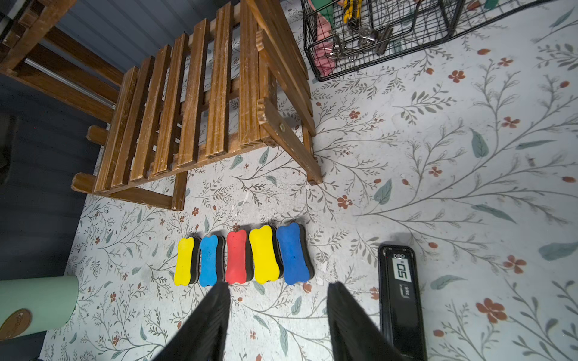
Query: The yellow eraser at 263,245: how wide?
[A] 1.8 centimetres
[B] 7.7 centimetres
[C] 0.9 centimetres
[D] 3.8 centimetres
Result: D
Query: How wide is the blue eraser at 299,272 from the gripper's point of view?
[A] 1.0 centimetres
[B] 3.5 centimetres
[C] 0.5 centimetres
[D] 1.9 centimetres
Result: B
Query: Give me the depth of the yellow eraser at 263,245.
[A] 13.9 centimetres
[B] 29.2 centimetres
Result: B
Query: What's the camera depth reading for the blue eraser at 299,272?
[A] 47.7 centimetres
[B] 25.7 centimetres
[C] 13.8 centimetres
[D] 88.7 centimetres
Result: B
